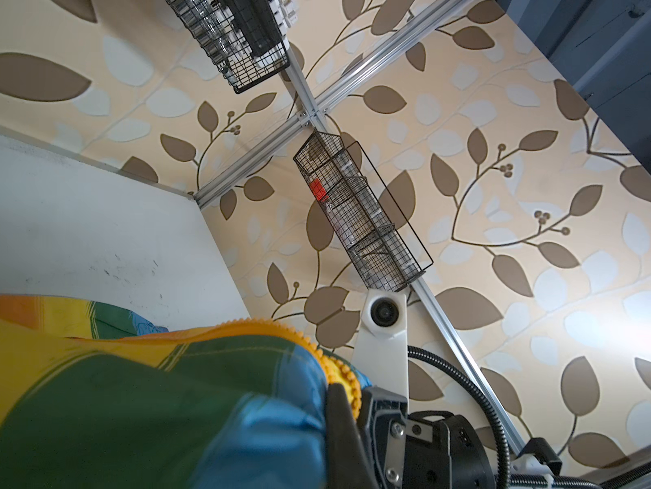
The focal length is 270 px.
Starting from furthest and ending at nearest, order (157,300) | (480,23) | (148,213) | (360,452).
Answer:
(480,23), (148,213), (157,300), (360,452)

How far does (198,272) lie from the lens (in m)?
0.61

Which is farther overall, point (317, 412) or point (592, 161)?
point (592, 161)

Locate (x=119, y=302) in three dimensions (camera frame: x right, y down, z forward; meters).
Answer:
(-0.311, 0.081, 0.411)

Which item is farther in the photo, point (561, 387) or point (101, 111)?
point (561, 387)

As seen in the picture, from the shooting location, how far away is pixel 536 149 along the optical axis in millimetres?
637

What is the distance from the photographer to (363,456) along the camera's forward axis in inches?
2.49

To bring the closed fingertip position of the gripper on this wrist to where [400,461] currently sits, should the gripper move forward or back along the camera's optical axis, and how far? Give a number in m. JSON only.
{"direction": "forward", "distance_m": 0.067}

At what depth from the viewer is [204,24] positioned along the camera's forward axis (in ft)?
0.96

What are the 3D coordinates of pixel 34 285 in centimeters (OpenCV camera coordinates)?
(-35.1, 4.6, 32.9)

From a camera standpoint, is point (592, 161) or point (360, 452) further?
point (592, 161)

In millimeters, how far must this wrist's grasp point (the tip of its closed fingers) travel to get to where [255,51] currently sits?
386

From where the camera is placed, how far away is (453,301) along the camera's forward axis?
25.60 inches

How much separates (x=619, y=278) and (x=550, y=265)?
12.7cm

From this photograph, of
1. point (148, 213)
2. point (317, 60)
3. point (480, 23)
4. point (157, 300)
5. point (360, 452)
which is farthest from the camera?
point (480, 23)

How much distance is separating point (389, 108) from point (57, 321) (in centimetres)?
76.5

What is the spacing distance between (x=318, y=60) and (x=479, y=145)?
0.43 metres

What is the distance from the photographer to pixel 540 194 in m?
0.63

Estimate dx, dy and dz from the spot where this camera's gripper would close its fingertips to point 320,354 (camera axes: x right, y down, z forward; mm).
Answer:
(-2, -12, 10)

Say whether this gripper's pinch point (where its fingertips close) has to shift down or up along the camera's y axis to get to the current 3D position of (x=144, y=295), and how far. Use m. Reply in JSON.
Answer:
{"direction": "down", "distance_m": 0.029}

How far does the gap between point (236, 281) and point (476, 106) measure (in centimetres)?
77.4

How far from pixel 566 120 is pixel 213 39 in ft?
2.48

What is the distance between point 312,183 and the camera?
0.62 meters

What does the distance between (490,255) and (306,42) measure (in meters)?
0.61

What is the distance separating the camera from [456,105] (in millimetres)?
690

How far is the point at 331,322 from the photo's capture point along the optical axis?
2.376 feet

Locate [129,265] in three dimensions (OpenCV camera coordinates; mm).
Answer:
(-332, 34, 462)
